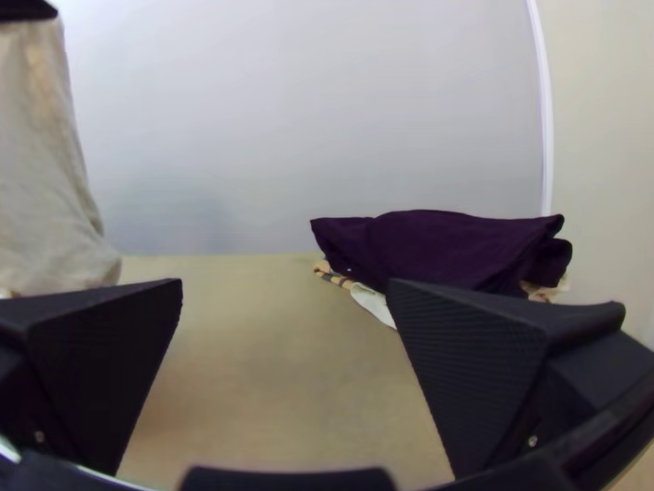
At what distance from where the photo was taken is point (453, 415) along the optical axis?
0.072m

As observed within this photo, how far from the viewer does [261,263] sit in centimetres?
53.2

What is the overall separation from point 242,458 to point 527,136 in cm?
78.6

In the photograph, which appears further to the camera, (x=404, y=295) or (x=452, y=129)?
(x=452, y=129)

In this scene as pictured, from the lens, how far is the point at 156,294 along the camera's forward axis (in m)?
0.081

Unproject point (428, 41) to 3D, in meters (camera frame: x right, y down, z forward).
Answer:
(0.225, -0.410, 0.541)

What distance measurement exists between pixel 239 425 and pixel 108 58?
76.7 cm

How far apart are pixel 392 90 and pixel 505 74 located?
289mm

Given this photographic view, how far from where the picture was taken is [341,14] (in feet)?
1.696

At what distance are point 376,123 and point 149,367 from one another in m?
0.607

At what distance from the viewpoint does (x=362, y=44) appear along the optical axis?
0.541 m

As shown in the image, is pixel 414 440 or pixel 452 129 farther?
pixel 452 129

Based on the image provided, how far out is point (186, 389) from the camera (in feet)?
0.821

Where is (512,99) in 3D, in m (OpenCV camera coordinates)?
(0.433, -0.311, 0.582)

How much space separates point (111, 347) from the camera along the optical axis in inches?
2.32

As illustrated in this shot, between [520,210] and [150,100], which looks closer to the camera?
[150,100]

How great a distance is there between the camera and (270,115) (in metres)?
0.583

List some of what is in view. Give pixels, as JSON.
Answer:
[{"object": "t-shirt", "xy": [30, 180]}]
